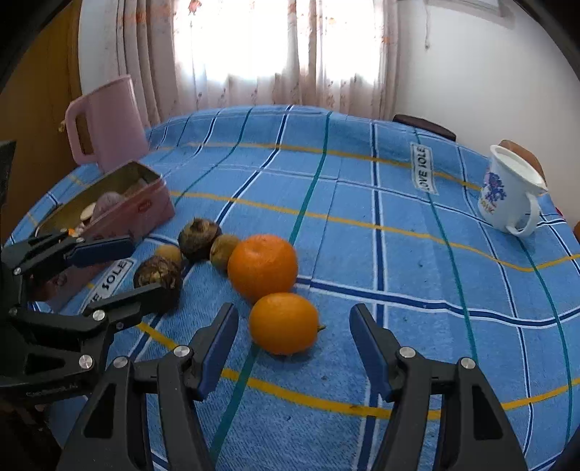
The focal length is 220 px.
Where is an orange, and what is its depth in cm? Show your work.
Position in the image: (262, 263)
Edge pixels: (228, 277), (295, 254)
Span in the image = sqrt((295 - 228)^2 + (277 - 254)^2) = 71 px
Real span ≈ 4.6 cm
Depth = focal length * real span / span in the image = 220 * 4.6 / 71 = 14.3 cm
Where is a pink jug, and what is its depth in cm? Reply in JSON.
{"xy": [119, 126], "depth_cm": 31.1}
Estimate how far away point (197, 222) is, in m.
0.174
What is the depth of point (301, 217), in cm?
21.2
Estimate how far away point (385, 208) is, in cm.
22.3
